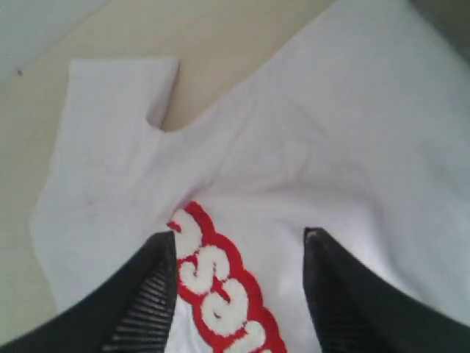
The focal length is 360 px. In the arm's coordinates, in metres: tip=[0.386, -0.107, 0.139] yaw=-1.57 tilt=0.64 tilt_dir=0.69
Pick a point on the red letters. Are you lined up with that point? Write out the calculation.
Red letters: at (221, 293)
Where the gripper would land, going straight down: (329, 228)
Offset right in the image ≈ -0.086 m
Offset up in the image ≈ -0.054 m
Image right, in the arm's axes = (cos(yaw), sin(yaw)) = (cos(-1.57), sin(-1.57)) = (0.001, -1.000)
Image up, in the arm's axes = (-sin(yaw), cos(yaw)) = (1.000, 0.001)
Move = offset right * image right + offset up * image up = -0.086 * (0.001, -1.000) + (-0.054) * (1.000, 0.001) = (-0.054, 0.086) m
Goal = tip + move = (0.386, -0.107) + (-0.054, 0.086) = (0.332, -0.021) m
Length of the move = sqrt((-0.054)^2 + 0.086^2) = 0.102 m
Lined up (within 0.02 m)? 0.102 >= 0.02, so no
